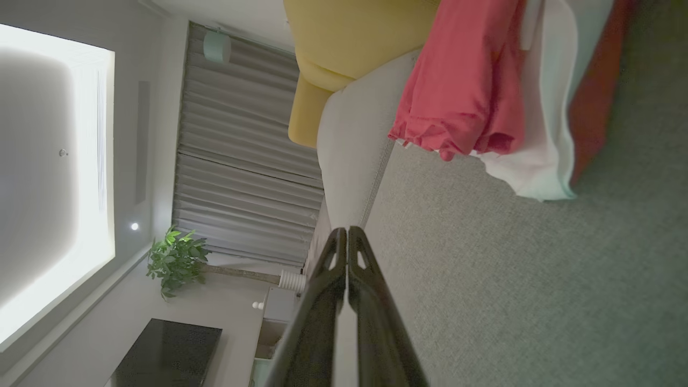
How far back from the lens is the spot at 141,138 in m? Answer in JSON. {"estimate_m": 3.12}
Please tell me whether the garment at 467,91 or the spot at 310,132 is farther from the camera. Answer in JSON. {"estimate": "spot at 310,132"}
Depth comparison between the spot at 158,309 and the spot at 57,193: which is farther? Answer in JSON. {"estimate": "spot at 158,309"}
